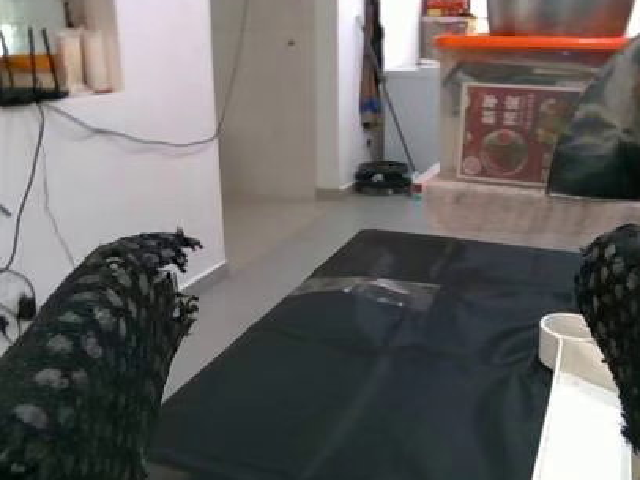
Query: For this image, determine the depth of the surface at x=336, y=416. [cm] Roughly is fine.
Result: 50 centimetres.
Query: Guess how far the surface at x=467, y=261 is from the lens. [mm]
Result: 824 millimetres.
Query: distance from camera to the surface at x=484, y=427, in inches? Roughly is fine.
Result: 19 inches.
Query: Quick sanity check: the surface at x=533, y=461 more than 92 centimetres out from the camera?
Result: No.
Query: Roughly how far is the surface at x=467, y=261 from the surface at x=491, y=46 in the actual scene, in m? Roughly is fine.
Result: 0.54 metres.
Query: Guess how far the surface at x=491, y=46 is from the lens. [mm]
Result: 1180 millimetres.
